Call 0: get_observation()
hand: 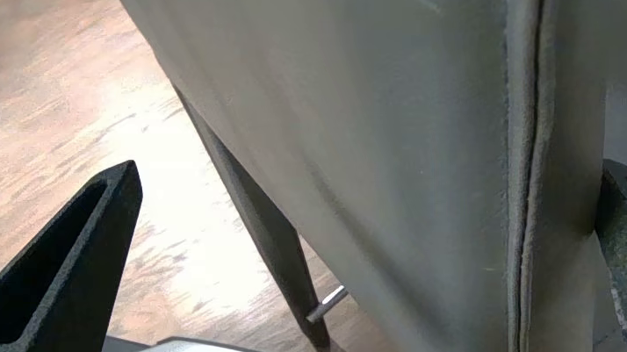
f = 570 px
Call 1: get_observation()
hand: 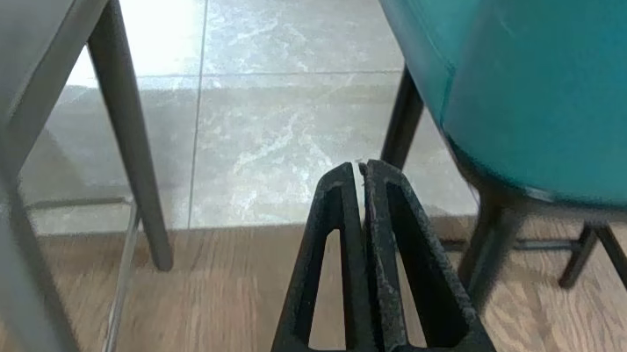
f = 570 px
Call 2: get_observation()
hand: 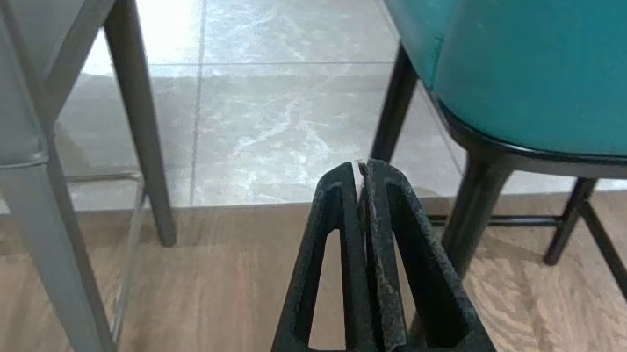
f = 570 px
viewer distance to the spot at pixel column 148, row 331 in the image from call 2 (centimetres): 92.8
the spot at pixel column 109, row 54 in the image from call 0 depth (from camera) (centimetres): 150.9
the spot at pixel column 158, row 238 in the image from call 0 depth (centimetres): 105.0
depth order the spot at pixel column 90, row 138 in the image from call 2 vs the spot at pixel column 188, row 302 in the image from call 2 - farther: spot at pixel column 90, row 138 in the image from call 2
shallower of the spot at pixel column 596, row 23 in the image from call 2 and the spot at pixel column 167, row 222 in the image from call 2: spot at pixel column 596, row 23 in the image from call 2
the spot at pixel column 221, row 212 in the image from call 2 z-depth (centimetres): 115.1
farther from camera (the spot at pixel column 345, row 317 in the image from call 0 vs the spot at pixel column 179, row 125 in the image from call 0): spot at pixel column 179, row 125 in the image from call 0
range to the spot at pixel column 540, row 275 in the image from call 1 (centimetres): 104.3
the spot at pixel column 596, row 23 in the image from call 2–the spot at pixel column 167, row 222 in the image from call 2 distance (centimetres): 81.6
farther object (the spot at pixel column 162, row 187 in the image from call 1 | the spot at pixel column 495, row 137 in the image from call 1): spot at pixel column 162, row 187 in the image from call 1
